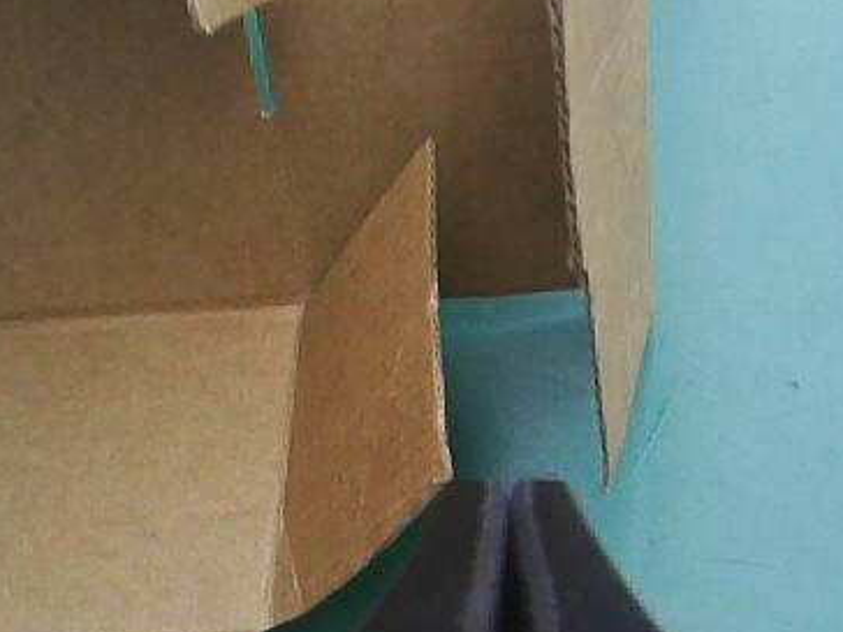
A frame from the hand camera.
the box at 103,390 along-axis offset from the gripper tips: 0.206 m
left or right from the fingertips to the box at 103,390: left
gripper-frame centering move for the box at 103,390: left 0.119 m, down 0.085 m
